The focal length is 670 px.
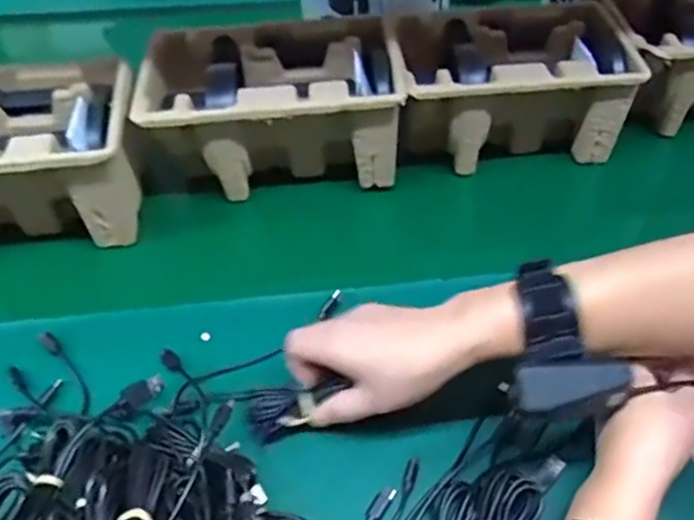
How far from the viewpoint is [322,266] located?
68.9 centimetres

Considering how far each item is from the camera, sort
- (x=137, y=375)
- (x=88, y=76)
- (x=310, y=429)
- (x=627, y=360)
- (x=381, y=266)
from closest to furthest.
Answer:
(x=627, y=360)
(x=310, y=429)
(x=137, y=375)
(x=88, y=76)
(x=381, y=266)

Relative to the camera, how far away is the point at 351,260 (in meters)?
0.689

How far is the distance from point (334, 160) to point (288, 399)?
26.7 cm

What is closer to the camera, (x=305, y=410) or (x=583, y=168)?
(x=305, y=410)

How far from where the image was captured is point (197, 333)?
0.533m

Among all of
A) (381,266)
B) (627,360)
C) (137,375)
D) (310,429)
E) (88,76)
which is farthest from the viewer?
(381,266)

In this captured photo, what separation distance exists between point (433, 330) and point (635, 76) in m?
0.330

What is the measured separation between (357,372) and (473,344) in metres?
0.077

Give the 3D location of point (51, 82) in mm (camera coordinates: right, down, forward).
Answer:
(-259, -157, 620)

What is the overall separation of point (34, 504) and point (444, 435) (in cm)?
25.7

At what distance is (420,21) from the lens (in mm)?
656

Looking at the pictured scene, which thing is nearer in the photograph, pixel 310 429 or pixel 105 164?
pixel 310 429

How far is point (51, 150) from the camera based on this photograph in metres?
0.534

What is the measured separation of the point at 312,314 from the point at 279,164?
0.615ft

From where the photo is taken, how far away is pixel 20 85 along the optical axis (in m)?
0.617

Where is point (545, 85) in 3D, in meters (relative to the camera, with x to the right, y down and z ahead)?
(0.174, -0.152, 0.575)

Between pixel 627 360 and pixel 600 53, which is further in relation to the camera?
pixel 600 53

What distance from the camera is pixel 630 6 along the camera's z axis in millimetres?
659

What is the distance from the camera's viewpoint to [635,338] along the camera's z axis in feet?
1.307

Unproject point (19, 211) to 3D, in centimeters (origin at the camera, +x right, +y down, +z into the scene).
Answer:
(-27.7, -4.1, 60.0)

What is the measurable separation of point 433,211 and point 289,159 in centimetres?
14.8

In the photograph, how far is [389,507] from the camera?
0.429m
